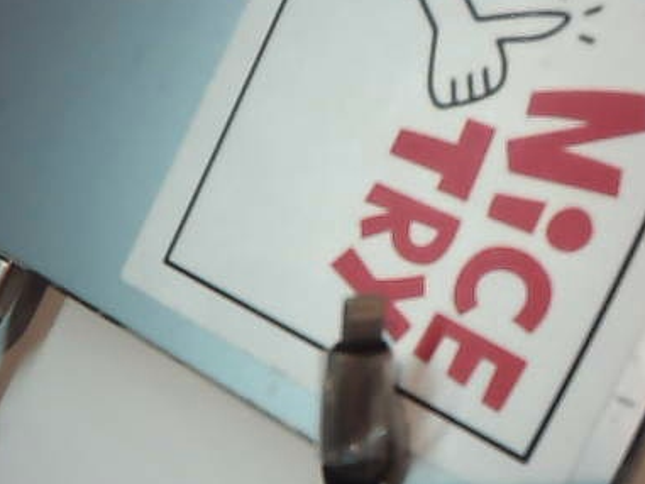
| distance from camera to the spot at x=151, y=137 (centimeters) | 15.5 |
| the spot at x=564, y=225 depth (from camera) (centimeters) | 11.1 |
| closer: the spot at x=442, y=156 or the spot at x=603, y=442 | spot at x=603, y=442 |
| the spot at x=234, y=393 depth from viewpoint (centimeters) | 13.1 |
